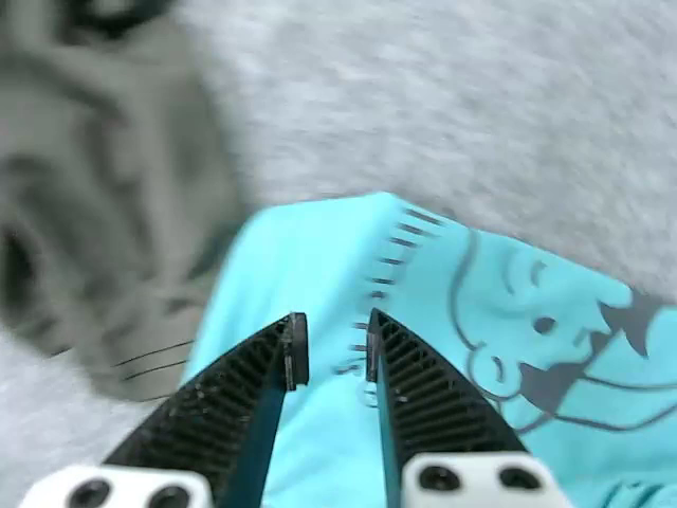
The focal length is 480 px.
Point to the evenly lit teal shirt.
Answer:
(476,349)

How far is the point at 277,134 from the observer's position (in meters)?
0.211

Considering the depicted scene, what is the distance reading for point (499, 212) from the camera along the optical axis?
0.703 feet

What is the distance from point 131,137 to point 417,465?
0.599ft

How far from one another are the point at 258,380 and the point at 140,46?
0.169 m

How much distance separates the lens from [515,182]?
0.215m

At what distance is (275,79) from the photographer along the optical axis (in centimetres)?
21.2

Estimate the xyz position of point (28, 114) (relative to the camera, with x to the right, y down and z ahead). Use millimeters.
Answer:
(-127, -56, 205)

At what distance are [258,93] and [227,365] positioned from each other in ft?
0.462

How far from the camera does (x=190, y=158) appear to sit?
0.207 metres

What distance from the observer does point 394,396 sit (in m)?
0.096

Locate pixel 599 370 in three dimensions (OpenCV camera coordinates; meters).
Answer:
(0.118, 0.054, 0.210)

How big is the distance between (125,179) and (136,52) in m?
0.055

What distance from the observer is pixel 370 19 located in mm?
215

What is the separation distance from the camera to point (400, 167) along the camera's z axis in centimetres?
21.3
